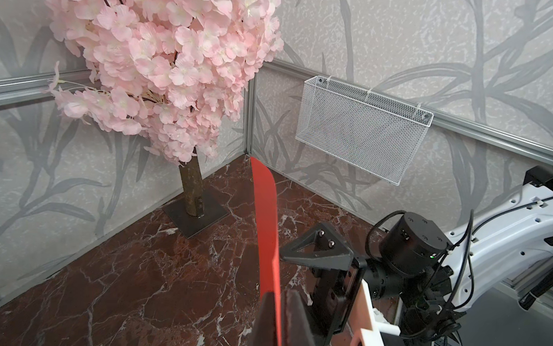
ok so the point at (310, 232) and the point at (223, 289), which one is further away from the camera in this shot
point at (223, 289)
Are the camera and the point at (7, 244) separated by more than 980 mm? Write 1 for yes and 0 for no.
0
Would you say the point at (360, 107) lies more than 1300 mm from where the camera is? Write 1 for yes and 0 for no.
0
